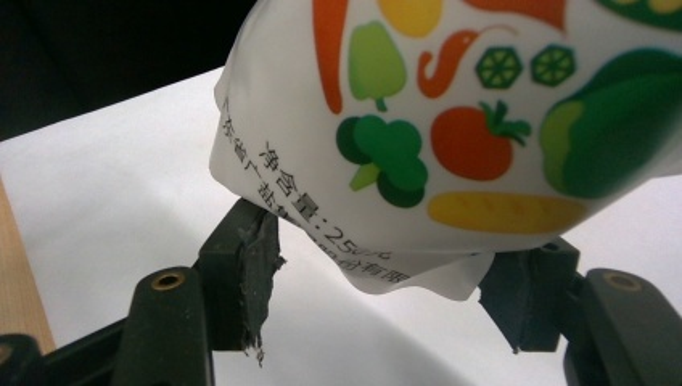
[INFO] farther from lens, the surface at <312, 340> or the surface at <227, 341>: surface at <312, 340>
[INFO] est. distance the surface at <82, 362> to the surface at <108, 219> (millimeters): 183
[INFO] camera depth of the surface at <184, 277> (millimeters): 68
